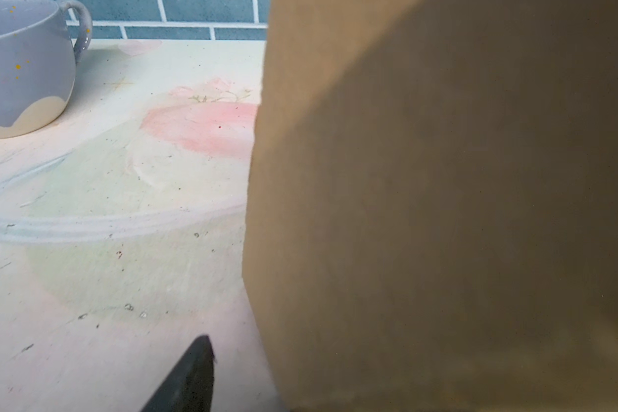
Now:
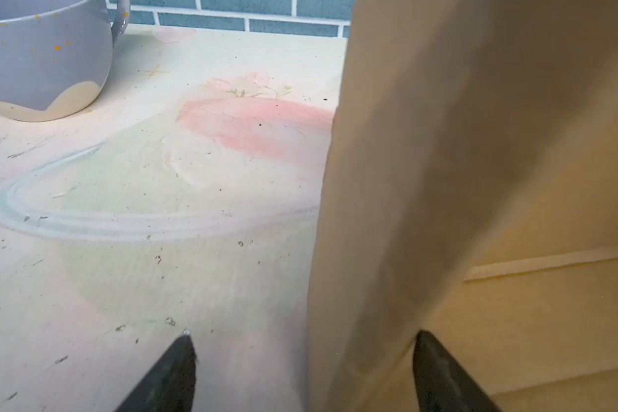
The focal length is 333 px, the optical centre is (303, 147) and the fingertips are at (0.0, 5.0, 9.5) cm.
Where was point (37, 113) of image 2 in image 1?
[3, 129]
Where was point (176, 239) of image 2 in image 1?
[136, 235]
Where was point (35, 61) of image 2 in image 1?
out of view
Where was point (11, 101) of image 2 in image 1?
out of view
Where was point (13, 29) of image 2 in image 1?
out of view
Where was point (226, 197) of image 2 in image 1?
[185, 194]
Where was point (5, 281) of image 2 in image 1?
out of view
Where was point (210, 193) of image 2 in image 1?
[170, 192]
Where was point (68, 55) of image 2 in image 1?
[28, 73]
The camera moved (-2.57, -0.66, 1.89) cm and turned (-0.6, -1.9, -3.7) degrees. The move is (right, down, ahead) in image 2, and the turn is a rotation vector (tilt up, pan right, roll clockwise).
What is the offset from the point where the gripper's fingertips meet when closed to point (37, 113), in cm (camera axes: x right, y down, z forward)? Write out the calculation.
Match in image 1: (3, 129)
Lens distortion: small, but non-square pixels can throw off triangulation
Estimated depth ~ 25.1 cm
Right of the camera = (x - centre x) * depth / focal length = (37 - 303) * 25.1 / 333 = -20.0 cm
Down from the camera = (y - centre y) * depth / focal length = (113 - 147) * 25.1 / 333 = -2.6 cm
Offset = (right, down, depth) - fingertips = (-20.0, -2.6, 25.1) - (0.0, 5.0, 9.5) = (-20.0, -7.6, 15.6) cm
Between the fingers? no
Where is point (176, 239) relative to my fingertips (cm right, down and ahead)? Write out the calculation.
Match in image 1: (136, 235)
Lens distortion: small
Corrected for the turn = (136, 235) rotated by (0.6, 1.9, 3.7) degrees = (145, 220)
Disparity in x = 145 - 176 = -31 px
Pixels from centre = 145 - 303 = -158 px
Depth = (focal length * move right - pixels from centre * move ahead) / disparity = (333 * (-2.57) - (-158) * 1.89) / (-31) = (-855.81 - (-298.62)) / (-31) = -557.19 / (-31) = 18.0 cm
Right of the camera ~ -6.8 cm
Down from the camera ~ 4.6 cm
Offset = (right, down, depth) - fingertips = (-6.8, 4.6, 18.0) - (0.0, 5.0, 9.5) = (-6.8, -0.4, 8.5) cm
Between the fingers? no
